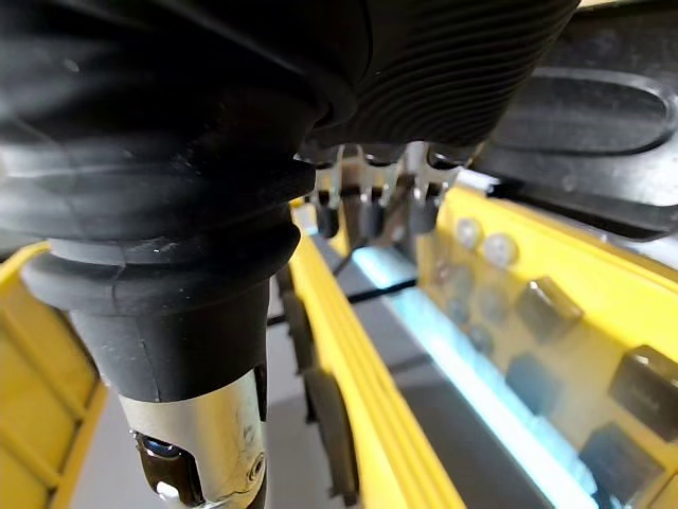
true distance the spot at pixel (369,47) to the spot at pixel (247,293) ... 0.05 metres
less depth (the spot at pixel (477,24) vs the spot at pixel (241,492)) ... The spot at pixel (477,24)
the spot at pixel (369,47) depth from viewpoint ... 0.06 metres
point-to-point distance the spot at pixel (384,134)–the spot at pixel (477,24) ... 0.03 metres
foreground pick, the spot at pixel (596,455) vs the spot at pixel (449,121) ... The spot at pixel (449,121)
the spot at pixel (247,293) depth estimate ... 0.07 metres
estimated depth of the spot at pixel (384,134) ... 0.09 metres
